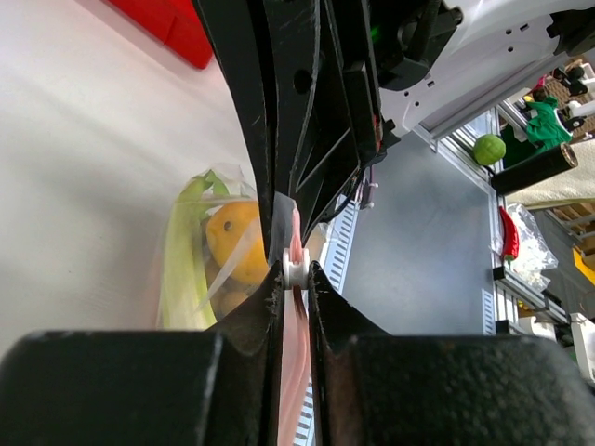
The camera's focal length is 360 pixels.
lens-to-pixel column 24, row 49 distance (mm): 396
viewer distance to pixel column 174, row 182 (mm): 439
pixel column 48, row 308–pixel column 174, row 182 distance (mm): 187
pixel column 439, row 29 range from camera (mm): 288
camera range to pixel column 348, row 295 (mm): 527
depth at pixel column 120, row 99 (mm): 439
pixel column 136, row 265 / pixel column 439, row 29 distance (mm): 359
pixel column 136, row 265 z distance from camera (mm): 381
